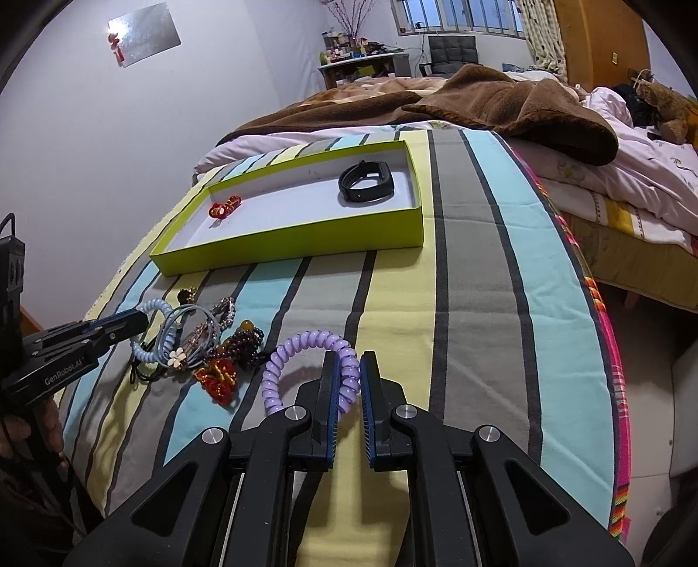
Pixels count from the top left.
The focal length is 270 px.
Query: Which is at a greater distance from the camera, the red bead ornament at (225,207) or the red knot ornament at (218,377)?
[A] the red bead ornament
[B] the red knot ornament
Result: [A]
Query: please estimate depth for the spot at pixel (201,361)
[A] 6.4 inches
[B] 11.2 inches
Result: [A]
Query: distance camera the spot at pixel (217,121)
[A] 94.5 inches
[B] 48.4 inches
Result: [B]
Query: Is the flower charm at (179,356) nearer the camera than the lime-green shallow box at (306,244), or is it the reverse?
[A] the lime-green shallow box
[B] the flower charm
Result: [B]
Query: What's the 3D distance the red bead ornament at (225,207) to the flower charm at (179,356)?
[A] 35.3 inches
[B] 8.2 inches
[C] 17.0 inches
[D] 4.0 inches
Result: [B]
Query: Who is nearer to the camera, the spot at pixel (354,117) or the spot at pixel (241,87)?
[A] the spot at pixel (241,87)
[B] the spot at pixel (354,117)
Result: [B]
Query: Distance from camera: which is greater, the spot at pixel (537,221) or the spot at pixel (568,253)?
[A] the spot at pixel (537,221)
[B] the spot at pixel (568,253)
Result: [A]
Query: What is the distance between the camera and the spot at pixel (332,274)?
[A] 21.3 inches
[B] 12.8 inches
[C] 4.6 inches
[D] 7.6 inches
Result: [D]
